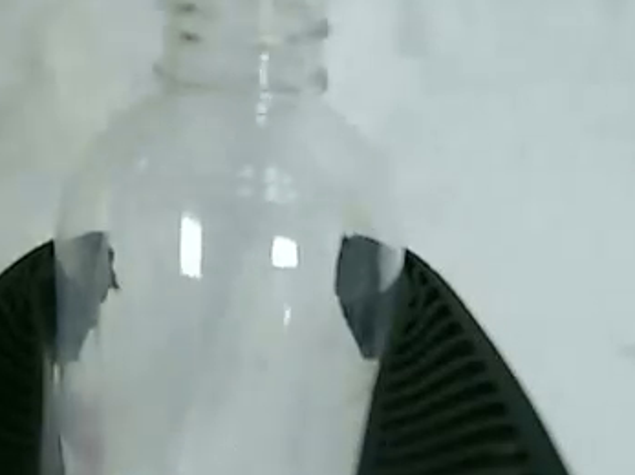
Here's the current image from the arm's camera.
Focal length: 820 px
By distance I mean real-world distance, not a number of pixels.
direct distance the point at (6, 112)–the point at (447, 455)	149 mm
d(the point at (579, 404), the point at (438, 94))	107 mm
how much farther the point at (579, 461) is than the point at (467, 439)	166 mm
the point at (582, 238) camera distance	230 mm
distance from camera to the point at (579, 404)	255 mm
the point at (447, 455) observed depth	96 mm
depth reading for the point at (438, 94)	208 mm
